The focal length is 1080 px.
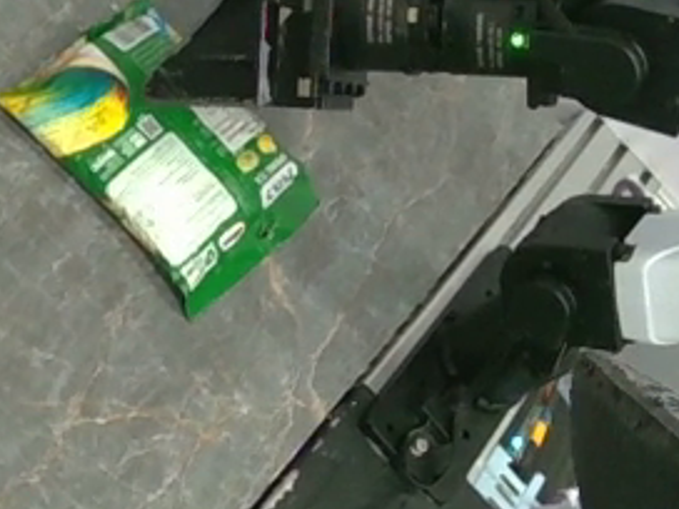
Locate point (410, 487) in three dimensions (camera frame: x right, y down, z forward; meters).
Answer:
(0.039, 0.133, 0.622)

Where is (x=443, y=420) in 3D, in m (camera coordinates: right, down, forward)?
(0.060, 0.099, 0.649)

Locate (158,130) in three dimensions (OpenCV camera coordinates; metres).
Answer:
(-0.102, -0.069, 0.596)

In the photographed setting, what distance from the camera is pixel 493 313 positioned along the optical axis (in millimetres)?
646

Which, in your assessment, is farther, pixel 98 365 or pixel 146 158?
pixel 146 158

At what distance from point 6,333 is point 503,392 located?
294 mm

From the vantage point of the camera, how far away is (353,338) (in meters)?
0.650

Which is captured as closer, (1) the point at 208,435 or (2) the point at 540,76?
(2) the point at 540,76

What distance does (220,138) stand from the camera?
0.619 m

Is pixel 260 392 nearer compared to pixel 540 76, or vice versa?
pixel 540 76

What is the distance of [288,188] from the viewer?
644 millimetres

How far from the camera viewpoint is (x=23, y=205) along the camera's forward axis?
1.836 feet

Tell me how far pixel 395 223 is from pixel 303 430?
0.174m

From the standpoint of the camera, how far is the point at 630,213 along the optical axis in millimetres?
598

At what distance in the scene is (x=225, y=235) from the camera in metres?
0.598

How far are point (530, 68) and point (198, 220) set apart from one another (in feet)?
0.638

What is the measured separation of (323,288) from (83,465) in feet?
0.644

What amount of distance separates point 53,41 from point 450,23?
0.234m

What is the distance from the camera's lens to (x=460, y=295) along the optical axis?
712 millimetres

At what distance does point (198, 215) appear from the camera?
58.9cm

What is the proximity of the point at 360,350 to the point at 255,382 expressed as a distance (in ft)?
0.264
